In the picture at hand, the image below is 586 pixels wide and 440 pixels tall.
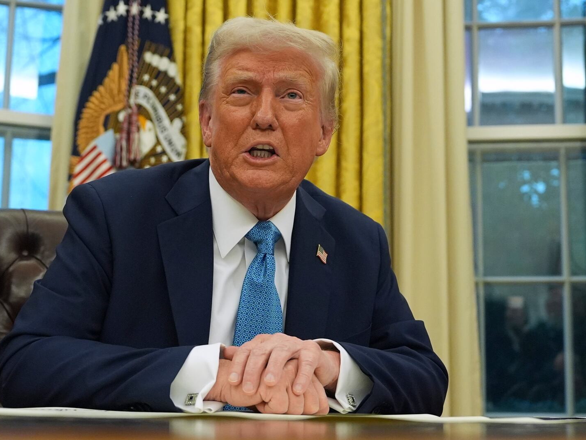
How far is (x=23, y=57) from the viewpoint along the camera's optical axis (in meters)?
3.65

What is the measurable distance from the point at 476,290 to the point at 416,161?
70cm

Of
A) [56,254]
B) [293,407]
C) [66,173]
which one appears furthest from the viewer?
[66,173]

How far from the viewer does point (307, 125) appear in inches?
68.9

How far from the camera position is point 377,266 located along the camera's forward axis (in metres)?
1.85

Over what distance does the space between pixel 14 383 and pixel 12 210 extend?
0.76 m

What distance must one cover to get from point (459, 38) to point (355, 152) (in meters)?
0.72

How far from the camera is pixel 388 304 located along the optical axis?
72.3 inches

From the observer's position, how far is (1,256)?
1.96 m

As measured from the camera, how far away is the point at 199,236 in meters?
1.65

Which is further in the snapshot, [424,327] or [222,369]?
[424,327]

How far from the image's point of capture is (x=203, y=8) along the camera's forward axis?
11.4 ft

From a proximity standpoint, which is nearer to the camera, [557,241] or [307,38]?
[307,38]

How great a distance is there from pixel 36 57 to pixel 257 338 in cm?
277

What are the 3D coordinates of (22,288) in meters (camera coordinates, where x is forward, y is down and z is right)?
(1.95, 0.18, -0.70)

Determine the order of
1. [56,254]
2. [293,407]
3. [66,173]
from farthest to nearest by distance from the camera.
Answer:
1. [66,173]
2. [56,254]
3. [293,407]

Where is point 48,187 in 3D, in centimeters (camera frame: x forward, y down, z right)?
(357, -15, -115)

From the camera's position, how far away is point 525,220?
3697 millimetres

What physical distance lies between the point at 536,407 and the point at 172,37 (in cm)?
241

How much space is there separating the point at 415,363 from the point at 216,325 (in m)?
0.42

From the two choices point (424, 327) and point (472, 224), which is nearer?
point (424, 327)

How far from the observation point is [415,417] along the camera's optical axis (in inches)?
42.3

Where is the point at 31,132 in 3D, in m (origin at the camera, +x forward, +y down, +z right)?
(3.60, -0.41, -1.24)
